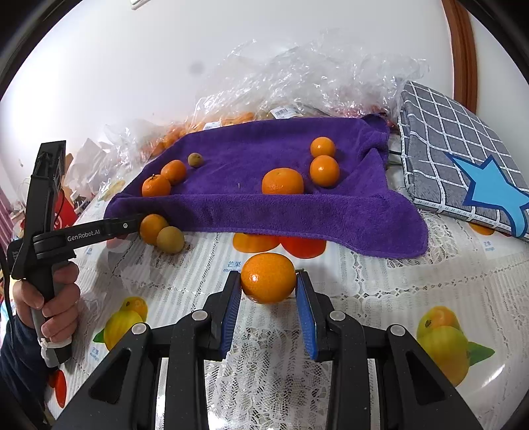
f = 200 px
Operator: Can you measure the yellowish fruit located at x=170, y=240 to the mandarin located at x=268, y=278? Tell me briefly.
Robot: Around 4.7 inches, point to point.
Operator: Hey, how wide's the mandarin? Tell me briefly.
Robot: Just about 1.2 inches.
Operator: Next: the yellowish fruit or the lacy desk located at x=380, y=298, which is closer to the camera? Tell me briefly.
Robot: the lacy desk
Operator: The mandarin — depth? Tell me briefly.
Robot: 4.2 inches from the camera.
